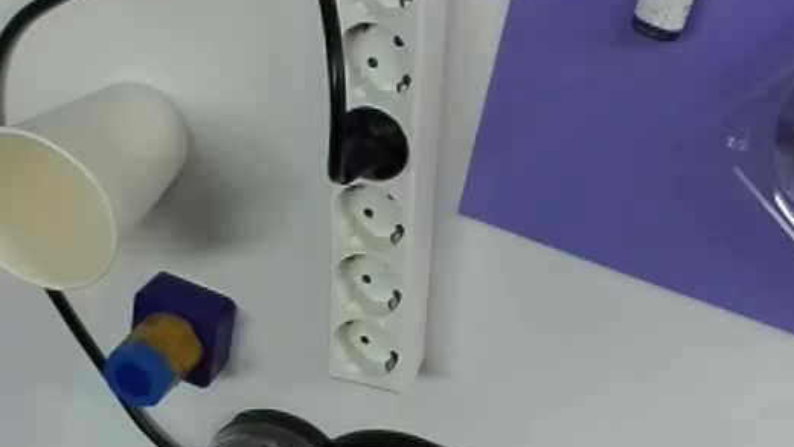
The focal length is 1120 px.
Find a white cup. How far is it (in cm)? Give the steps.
Location: (67, 174)
Edges: (51, 109), (107, 267)
Size in pixels = sqrt((107 - 51)**2 + (267 - 109)**2) = 168 px
Real size ~ 8.4 cm
Distance = focal length * real size / size in pixels = 1120 * 8.4 / 168 = 56.0 cm
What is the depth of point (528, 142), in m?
0.59
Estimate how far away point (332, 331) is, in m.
0.66
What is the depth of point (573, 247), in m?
0.62
